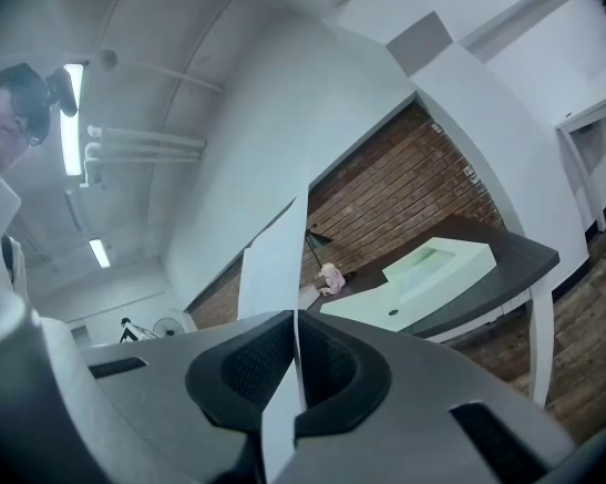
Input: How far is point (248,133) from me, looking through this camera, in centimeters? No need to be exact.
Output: 126 cm
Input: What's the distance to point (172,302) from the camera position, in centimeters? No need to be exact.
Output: 359 cm
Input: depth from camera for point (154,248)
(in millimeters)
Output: 3315 mm
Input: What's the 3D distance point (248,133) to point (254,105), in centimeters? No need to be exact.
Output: 26 cm
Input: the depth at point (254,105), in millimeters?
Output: 1167 mm
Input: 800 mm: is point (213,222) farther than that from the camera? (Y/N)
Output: Y
